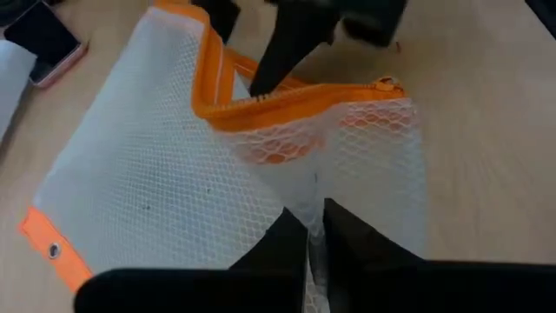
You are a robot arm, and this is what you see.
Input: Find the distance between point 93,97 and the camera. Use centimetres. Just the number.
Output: 31.4
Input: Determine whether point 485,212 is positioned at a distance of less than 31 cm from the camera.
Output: Yes.
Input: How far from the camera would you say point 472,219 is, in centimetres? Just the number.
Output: 17.5
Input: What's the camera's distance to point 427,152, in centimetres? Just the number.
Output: 19.7
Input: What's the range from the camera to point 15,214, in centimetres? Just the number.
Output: 27.9
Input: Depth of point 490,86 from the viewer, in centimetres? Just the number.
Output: 20.3
